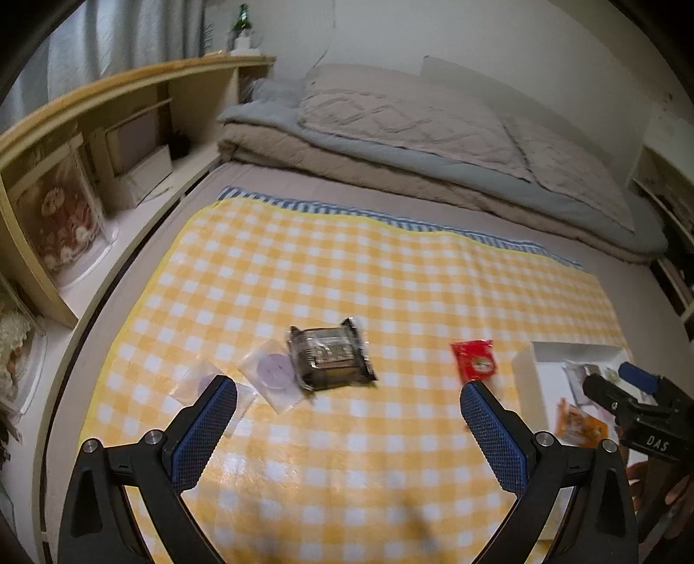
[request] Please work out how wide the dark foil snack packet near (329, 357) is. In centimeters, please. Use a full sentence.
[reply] The width across the dark foil snack packet near (329, 357) works out to 8.2 centimeters.
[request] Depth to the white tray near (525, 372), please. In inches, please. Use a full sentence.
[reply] Relative to the camera, the white tray near (525, 372) sits at a depth of 11.9 inches.
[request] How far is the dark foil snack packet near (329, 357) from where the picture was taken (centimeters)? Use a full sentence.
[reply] The dark foil snack packet near (329, 357) is at a depth of 28.9 centimeters.
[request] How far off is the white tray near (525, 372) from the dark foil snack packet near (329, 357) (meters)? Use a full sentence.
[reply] The Euclidean distance from the dark foil snack packet near (329, 357) to the white tray near (525, 372) measures 0.259 meters.
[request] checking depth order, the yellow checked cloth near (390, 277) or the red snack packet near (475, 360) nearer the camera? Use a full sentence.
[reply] Of the yellow checked cloth near (390, 277) and the red snack packet near (475, 360), the lower depth value goes to the red snack packet.
